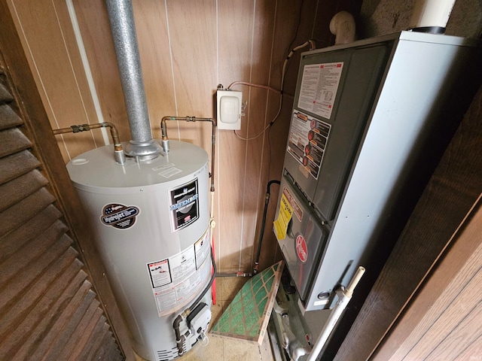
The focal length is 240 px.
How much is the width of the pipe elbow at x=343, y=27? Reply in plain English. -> It's about 3.4in across.
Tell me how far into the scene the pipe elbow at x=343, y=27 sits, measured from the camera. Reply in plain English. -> Somewhere near 32.6in.
